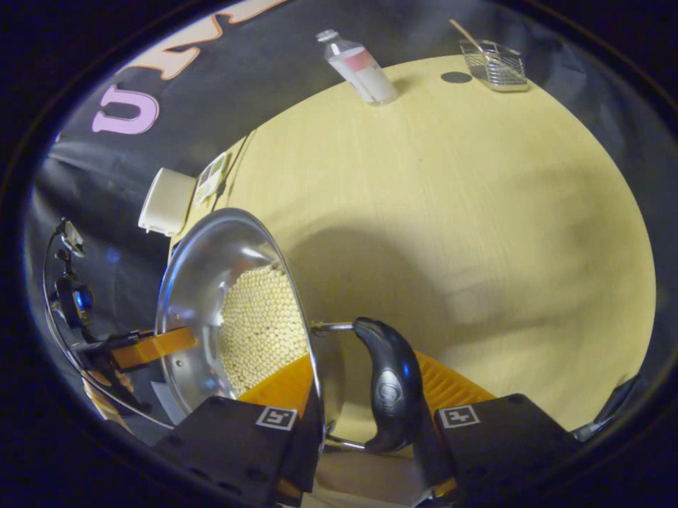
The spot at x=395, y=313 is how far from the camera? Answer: ~8.4 in
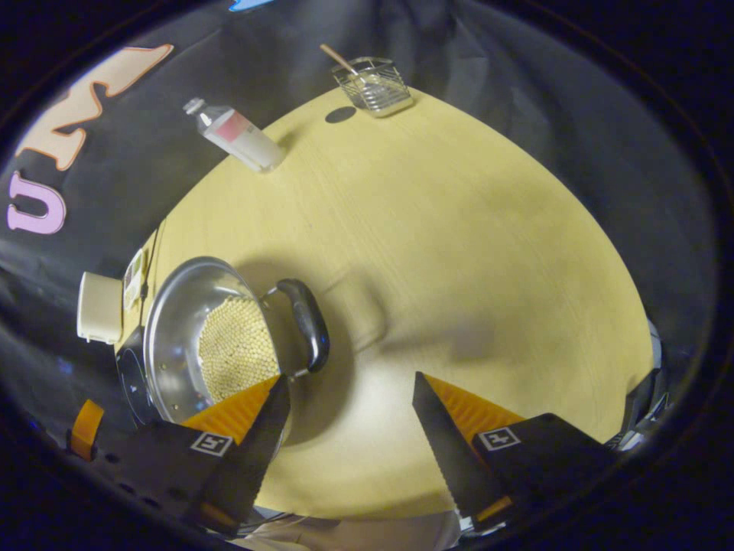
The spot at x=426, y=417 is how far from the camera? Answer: ~4.4 in
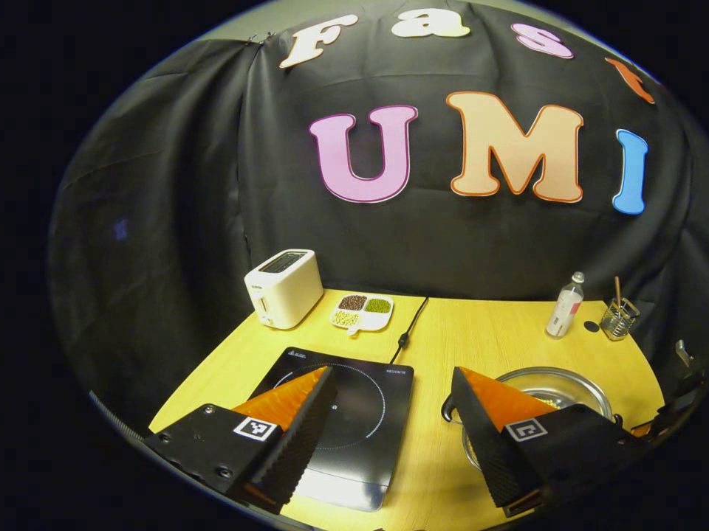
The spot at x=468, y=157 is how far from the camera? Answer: ~17.0 in
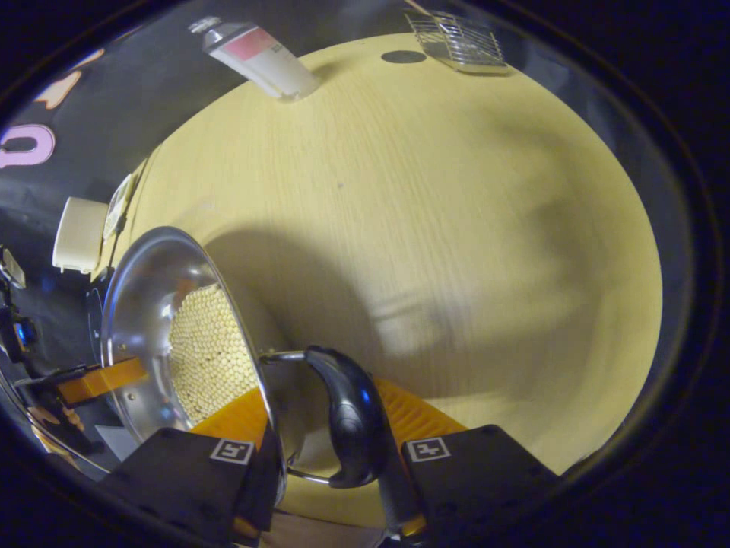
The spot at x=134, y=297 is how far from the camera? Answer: ~6.7 in
